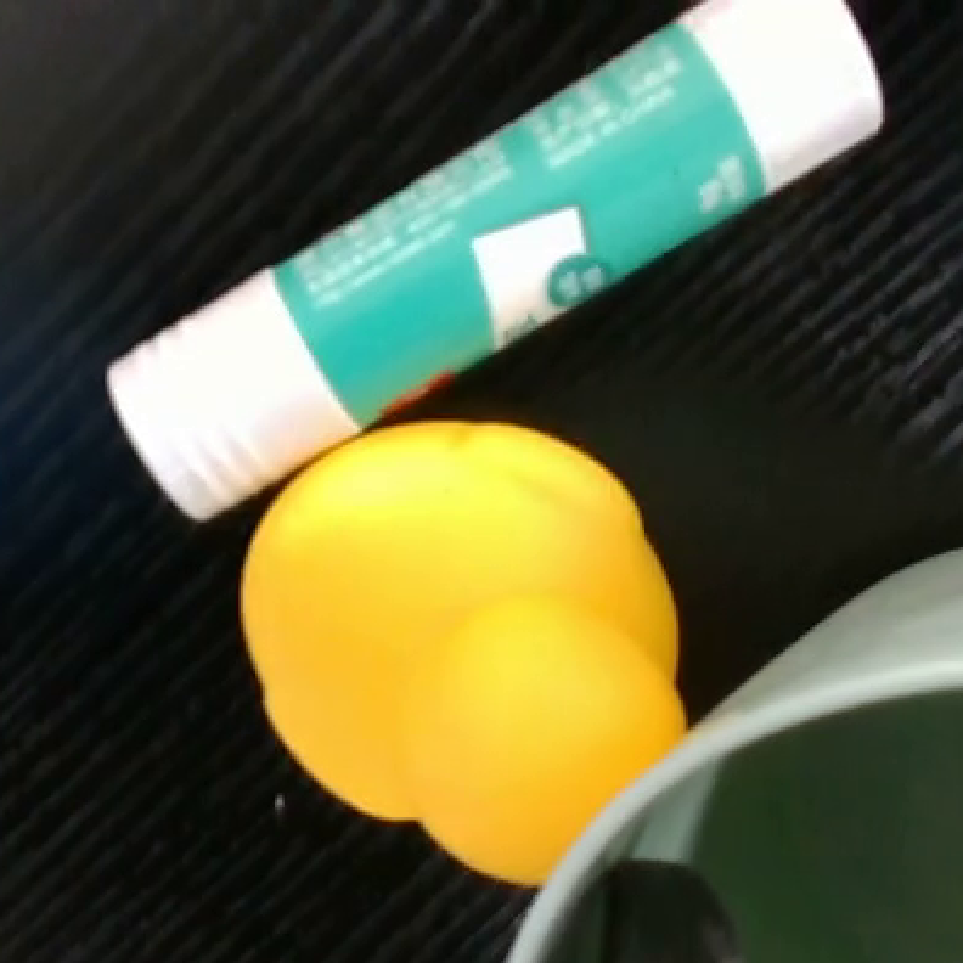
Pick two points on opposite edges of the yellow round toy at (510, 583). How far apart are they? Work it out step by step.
True span ≈ 4.8 cm
Opposite edges: (319, 781), (613, 477)
Apparent span = √((613 - 319)² + (781 - 477)²) = 423 px
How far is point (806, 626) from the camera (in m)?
0.178
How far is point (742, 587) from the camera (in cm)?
17.8
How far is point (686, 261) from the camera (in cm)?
17.2
